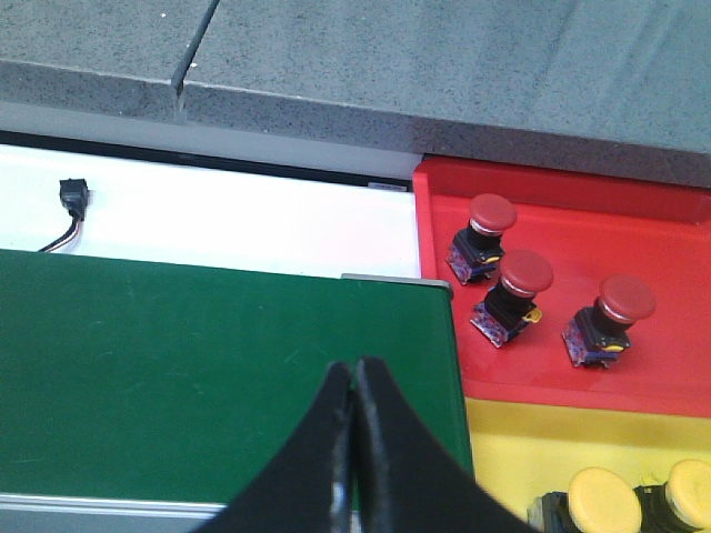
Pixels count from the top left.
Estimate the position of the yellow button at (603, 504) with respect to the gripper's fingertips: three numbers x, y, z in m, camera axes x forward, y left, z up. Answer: [0.166, -0.126, -0.097]
